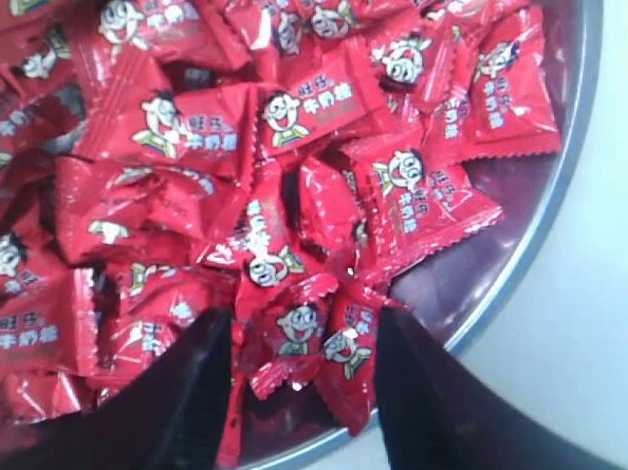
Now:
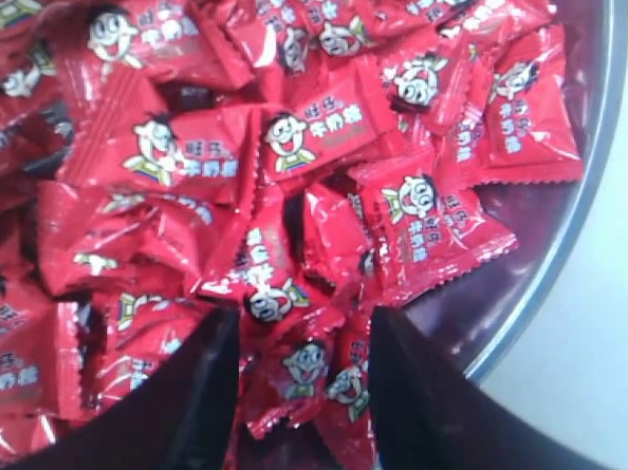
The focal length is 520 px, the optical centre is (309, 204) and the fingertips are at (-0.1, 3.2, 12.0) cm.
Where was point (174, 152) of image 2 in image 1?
[179, 126]
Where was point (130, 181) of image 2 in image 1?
[139, 153]
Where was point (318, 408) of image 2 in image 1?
[316, 368]
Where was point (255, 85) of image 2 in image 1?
[252, 66]
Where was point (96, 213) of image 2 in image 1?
[108, 184]
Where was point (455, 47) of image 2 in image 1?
[438, 27]
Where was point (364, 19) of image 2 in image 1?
[351, 2]
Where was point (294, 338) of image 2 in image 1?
[290, 301]
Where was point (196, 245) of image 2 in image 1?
[199, 213]
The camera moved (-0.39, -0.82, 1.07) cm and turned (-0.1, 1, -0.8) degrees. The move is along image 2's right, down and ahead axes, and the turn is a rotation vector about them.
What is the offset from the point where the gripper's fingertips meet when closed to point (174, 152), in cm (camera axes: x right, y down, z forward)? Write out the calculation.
Same point in image 1: (179, 126)
Lens distortion: small
Without the rotation = (179, 126) rotated by (0.1, -1, 0.8) degrees = (170, 123)
Shift in y = 123 - 152 = -29 px
Pixels from centre = 123 - 204 = -81 px
Depth = (focal length × move down - pixels from centre × move ahead) / shift = (520 × (-0.82) - (-81) × 1.07) / (-29) = (-426.4 - (-86.67)) / (-29) = -339.73 / (-29) = 11.7 cm
Right of the camera = (x - centre x) × depth / focal length = (174 - 309) × 11.7 / 520 = -3.0 cm
Down from the camera = (y - centre y) × depth / focal length = (152 - 204) × 11.7 / 520 = -1.2 cm
From the fingertips = (right, down, depth) - fingertips = (-3.0, -1.2, 11.7) - (-0.1, 3.2, 12.0) = (-2.9, -4.4, -0.3) cm
Between the fingers? no
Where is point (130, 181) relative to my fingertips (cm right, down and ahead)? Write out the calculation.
Same point in image 1: (139, 153)
Lens distortion: small
Without the rotation = (139, 153) rotated by (0.1, -1, 0.8) degrees = (130, 149)
Shift in y = 149 - 181 = -32 px
Pixels from centre = 149 - 204 = -55 px
Depth = (focal length × move down - pixels from centre × move ahead) / shift = (520 × (-0.82) - (-55) × 1.07) / (-32) = (-426.4 - (-58.85)) / (-32) = -367.55 / (-32) = 11.5 cm
Right of the camera = (x - centre x) × depth / focal length = (130 - 309) × 11.5 / 520 = -4.0 cm
Down from the camera = (y - centre y) × depth / focal length = (181 - 204) × 11.5 / 520 = -0.5 cm
From the fingertips = (right, down, depth) - fingertips = (-4.0, -0.5, 11.5) - (-0.1, 3.2, 12.0) = (-3.9, -3.7, -0.5) cm
Between the fingers? no
